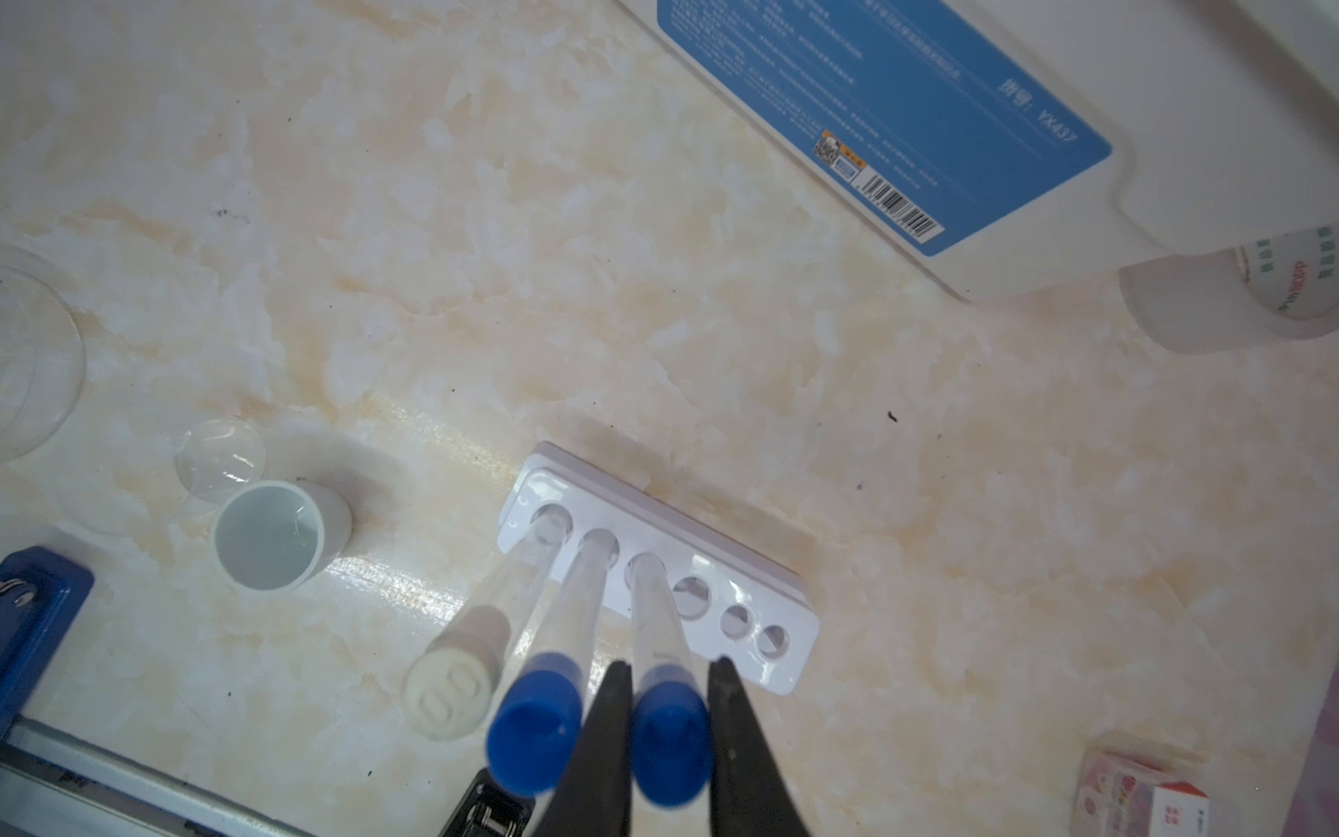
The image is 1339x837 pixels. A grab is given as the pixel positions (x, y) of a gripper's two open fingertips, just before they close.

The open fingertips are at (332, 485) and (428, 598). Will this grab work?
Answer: No

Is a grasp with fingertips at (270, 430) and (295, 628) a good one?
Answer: Yes

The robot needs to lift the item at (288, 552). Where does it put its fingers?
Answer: [[296, 452], [329, 597]]

